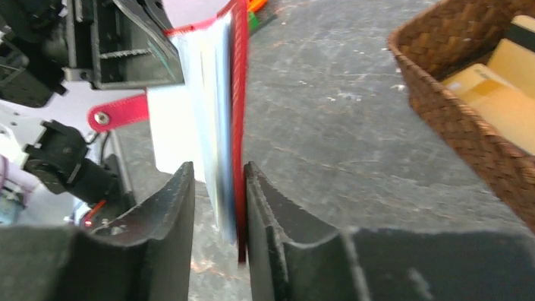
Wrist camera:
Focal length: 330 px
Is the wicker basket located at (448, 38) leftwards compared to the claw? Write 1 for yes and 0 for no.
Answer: 0
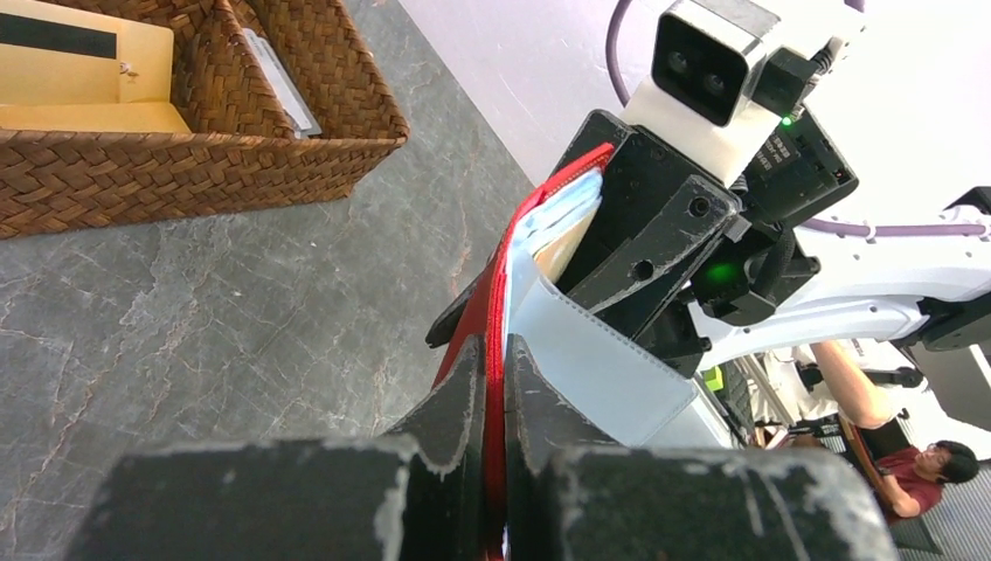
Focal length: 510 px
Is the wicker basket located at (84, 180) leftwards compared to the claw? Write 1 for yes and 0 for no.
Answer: 1
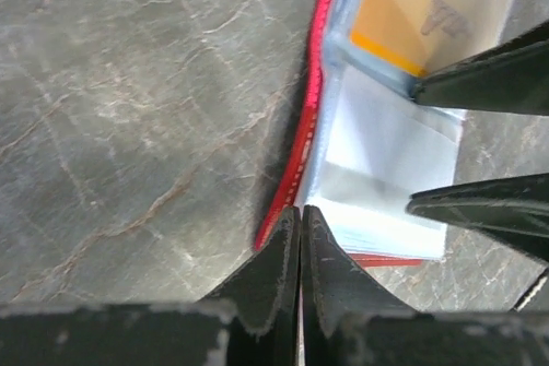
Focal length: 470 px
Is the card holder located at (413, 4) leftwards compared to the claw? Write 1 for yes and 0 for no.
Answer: 0
